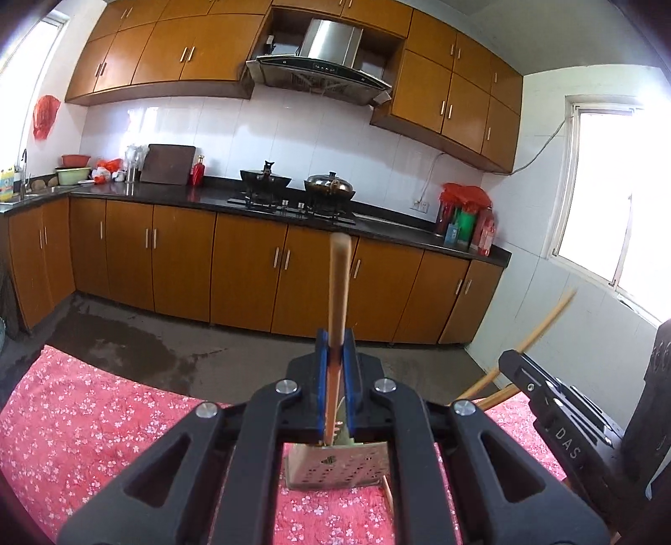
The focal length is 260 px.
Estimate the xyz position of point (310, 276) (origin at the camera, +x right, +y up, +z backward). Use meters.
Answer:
(-0.128, -0.013, -1.427)

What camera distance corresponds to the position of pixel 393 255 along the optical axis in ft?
4.80

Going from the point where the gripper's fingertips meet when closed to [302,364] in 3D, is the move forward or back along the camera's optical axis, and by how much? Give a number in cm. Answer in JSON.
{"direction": "back", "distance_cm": 3.7}

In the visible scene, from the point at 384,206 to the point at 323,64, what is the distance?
115.9 cm

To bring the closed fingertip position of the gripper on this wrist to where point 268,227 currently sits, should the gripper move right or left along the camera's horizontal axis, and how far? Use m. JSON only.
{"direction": "left", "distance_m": 0.339}

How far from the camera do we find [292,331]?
1.55 m

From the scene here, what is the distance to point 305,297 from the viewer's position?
147.2cm

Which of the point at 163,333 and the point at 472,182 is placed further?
the point at 472,182

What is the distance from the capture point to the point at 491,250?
1.77 m

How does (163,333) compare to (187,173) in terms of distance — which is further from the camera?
(187,173)

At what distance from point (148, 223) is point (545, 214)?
2.50 m

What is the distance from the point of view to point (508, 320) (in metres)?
1.55

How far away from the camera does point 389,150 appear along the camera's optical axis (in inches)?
70.42

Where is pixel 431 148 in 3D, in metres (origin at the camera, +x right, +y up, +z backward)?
(0.800, 1.028, -1.826)

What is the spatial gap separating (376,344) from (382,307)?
0.34 metres

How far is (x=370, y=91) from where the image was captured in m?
1.31

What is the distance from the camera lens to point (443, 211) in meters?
1.92

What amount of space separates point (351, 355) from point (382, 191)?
77.03 inches

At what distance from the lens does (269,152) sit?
165.7 cm

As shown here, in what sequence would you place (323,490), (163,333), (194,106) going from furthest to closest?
(194,106) → (163,333) → (323,490)

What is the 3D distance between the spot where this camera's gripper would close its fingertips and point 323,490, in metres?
0.28

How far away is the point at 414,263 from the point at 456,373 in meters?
0.89

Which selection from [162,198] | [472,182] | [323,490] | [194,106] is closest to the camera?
[323,490]

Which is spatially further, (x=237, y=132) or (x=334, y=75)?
(x=237, y=132)

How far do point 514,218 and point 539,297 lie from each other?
65.5cm

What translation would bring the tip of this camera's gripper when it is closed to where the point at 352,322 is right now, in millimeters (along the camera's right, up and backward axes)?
(113, -268, -1461)

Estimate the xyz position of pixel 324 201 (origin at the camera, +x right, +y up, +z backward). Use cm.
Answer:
(-5.6, 43.5, -151.9)
